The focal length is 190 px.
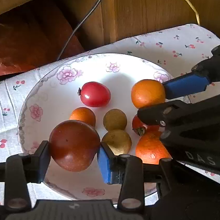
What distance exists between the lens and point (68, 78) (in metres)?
0.238

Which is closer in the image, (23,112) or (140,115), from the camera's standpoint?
(140,115)

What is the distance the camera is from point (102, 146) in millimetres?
137

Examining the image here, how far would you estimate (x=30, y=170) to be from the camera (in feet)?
0.316

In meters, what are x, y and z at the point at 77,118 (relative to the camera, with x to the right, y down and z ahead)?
(-0.032, 0.008, 0.188)

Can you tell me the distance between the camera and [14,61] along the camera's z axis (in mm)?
248

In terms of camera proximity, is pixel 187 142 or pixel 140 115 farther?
pixel 140 115

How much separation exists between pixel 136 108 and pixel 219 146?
155 mm

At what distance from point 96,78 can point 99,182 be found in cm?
13.1

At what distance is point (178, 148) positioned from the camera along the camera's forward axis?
3.87 inches

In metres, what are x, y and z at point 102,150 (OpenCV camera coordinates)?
(-0.005, 0.028, 0.134)

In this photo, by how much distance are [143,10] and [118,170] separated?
0.262 meters

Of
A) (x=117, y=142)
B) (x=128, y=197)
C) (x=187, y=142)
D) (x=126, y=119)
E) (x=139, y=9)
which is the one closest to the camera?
(x=128, y=197)

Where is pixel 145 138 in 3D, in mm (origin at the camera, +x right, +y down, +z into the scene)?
(33, 26, 173)

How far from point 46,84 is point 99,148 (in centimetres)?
11.9

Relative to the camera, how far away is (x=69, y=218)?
0.175 feet

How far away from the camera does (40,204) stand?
5.7cm

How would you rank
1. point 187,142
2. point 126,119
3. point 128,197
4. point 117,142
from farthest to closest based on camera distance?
point 126,119 > point 117,142 > point 187,142 > point 128,197

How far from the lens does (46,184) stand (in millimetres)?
146

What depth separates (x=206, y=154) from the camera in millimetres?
79

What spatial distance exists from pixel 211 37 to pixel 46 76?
0.969ft

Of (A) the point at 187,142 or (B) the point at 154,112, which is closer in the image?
(A) the point at 187,142
